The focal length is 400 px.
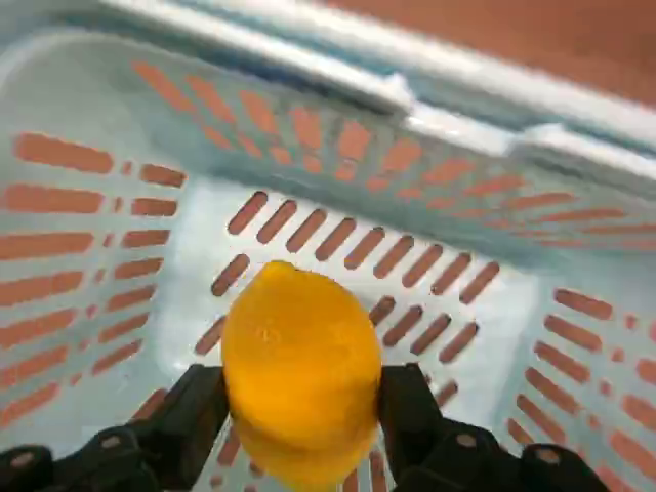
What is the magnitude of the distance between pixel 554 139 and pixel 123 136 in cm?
17.5

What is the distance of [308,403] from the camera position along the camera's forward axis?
0.401ft

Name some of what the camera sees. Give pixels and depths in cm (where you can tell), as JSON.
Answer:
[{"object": "yellow fruit", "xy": [299, 358]}, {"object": "basket", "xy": [308, 241], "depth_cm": 28.3}]

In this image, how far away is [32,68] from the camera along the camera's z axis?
12.3 centimetres

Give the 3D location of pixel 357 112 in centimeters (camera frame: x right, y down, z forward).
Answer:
(0.8, -4.2, 11.9)

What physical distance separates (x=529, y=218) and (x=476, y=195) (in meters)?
0.037

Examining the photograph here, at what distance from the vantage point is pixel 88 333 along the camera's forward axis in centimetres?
21.0

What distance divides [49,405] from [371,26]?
220mm

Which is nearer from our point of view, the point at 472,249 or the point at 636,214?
the point at 636,214

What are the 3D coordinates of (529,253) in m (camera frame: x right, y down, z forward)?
(0.138, 0.002, 0.274)

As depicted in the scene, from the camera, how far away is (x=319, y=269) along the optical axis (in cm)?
28.3

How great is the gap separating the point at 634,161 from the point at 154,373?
0.292 metres

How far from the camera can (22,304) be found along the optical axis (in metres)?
0.160

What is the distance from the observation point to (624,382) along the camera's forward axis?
0.651 feet

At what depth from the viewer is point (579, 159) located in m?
0.108

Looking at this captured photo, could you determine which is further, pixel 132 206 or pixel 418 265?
pixel 418 265

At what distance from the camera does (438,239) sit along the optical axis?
282mm

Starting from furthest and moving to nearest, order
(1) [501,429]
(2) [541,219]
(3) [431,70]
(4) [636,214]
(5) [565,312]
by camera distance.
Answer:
(1) [501,429] → (5) [565,312] → (2) [541,219] → (4) [636,214] → (3) [431,70]
